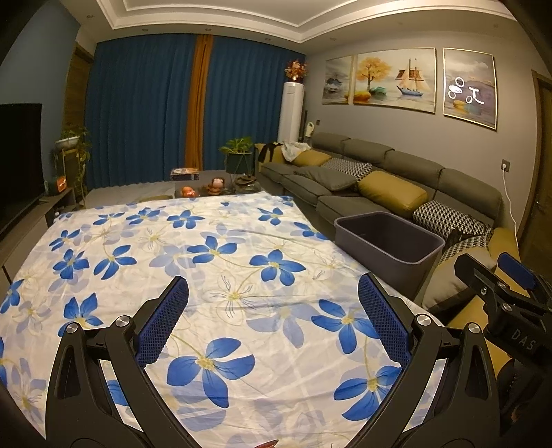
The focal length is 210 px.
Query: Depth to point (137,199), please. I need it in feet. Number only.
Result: 7.3
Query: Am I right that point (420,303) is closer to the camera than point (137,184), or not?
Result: Yes.
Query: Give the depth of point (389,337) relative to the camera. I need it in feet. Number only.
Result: 0.2
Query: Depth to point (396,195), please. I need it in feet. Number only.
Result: 5.1
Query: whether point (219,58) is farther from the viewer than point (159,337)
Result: Yes.
